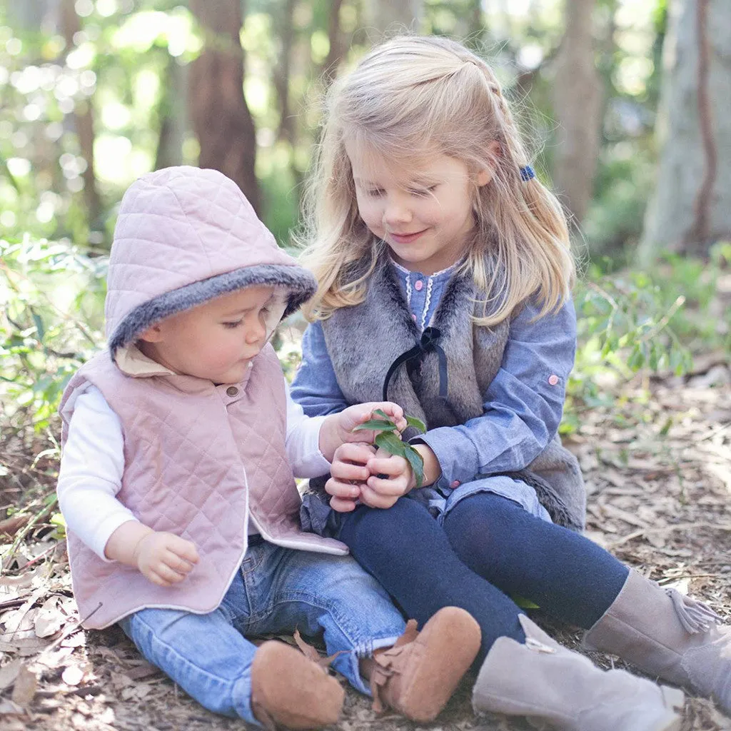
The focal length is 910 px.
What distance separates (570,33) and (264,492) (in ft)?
28.3

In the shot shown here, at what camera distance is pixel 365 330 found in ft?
8.69

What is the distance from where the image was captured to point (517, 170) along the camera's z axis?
2643 mm

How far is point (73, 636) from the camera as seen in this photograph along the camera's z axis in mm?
2299

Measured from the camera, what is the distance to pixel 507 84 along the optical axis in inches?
116

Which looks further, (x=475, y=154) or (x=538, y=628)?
(x=475, y=154)

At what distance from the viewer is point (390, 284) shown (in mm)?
2678

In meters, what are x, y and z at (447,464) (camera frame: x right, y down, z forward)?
(0.22, 0.27, 2.45)

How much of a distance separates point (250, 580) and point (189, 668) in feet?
1.12

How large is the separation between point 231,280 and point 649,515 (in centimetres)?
197

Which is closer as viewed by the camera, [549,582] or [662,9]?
[549,582]

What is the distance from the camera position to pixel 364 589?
2283 mm

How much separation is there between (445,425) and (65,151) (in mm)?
10769

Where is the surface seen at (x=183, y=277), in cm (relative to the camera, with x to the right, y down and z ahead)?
(-41, -20, 206)

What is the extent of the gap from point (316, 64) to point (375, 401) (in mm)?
14861

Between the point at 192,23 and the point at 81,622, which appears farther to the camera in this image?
the point at 192,23

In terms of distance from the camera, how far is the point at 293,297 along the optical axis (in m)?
2.45

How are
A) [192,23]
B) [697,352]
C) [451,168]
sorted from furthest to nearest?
[192,23]
[697,352]
[451,168]

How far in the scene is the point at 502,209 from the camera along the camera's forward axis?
265cm

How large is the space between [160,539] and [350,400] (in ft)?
2.78

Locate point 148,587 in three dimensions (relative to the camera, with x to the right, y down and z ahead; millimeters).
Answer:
(-512, 523, 2131)

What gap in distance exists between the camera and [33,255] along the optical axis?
296cm

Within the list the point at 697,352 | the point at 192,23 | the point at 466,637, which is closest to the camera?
the point at 466,637
